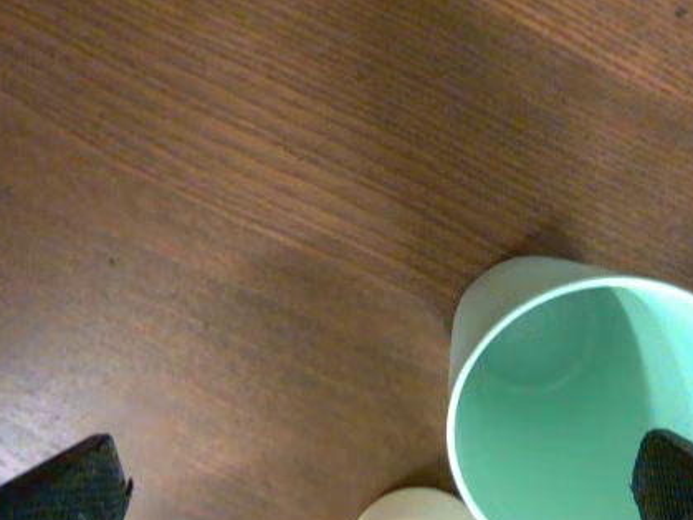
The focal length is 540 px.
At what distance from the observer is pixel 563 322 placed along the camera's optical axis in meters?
0.20

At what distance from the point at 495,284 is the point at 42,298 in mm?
178

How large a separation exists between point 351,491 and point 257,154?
0.14 meters

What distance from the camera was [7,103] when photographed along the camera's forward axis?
21.0 centimetres

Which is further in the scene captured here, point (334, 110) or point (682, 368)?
point (334, 110)

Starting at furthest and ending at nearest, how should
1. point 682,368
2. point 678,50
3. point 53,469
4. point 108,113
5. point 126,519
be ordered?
1. point 126,519
2. point 108,113
3. point 678,50
4. point 682,368
5. point 53,469

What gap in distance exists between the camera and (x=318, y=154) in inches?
7.94

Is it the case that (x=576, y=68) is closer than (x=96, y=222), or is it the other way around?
(x=576, y=68)

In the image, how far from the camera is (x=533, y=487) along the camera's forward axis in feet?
0.50

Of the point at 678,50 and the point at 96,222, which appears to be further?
the point at 96,222

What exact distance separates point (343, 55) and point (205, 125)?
0.06m

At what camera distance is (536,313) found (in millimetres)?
201

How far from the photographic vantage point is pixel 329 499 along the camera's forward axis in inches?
8.92

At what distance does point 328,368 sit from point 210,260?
6.3cm

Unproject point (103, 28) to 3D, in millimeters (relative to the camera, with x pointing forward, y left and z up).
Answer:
(202, 87, 83)

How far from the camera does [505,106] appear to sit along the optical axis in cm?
19.1

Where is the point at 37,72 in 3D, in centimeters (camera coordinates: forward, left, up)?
(20.7, 11.4, 6.9)

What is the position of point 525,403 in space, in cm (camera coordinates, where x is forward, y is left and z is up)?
(19.9, -6.8, -5.5)

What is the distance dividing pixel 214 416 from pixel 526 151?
6.40 inches

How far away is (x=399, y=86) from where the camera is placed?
194 millimetres

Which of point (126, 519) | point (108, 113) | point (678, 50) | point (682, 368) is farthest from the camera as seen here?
point (126, 519)

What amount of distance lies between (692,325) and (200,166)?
0.560ft

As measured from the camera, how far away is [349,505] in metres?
0.23
